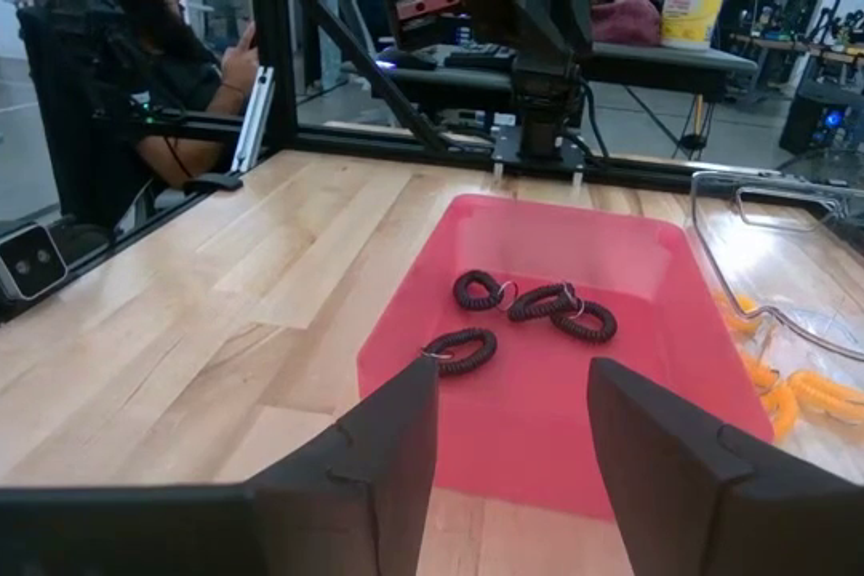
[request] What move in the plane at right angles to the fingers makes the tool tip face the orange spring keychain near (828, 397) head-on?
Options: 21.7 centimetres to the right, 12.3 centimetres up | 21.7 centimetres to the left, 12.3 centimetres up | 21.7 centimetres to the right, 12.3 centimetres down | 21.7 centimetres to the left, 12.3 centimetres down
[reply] 21.7 centimetres to the right, 12.3 centimetres down
